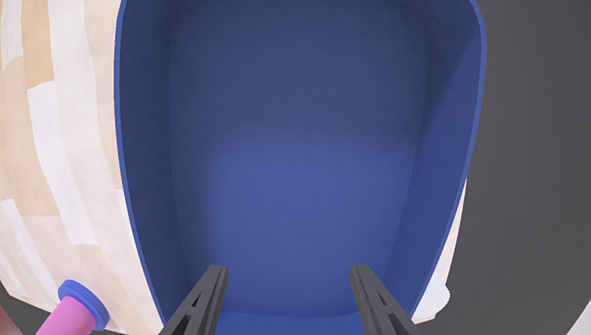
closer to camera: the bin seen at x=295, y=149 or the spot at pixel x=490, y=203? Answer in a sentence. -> From the camera's viewpoint, the closer of the bin seen at x=295, y=149 and the spot at pixel x=490, y=203 is the bin seen at x=295, y=149.
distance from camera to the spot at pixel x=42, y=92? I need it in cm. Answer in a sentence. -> The spot at pixel x=42, y=92 has a depth from the camera of 16.6 cm.
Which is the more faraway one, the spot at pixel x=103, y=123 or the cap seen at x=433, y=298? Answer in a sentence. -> Given the spot at pixel x=103, y=123 and the cap seen at x=433, y=298, the farther one from the lens is the cap seen at x=433, y=298.
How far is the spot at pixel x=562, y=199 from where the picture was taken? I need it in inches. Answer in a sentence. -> The estimated depth of the spot at pixel x=562, y=199 from the camera is 42.0 in.
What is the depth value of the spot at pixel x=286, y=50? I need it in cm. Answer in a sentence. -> From where the picture was taken, the spot at pixel x=286, y=50 is about 16.6 cm away.
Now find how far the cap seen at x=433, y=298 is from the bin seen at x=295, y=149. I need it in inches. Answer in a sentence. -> The estimated distance from the cap seen at x=433, y=298 to the bin seen at x=295, y=149 is 7.9 in.
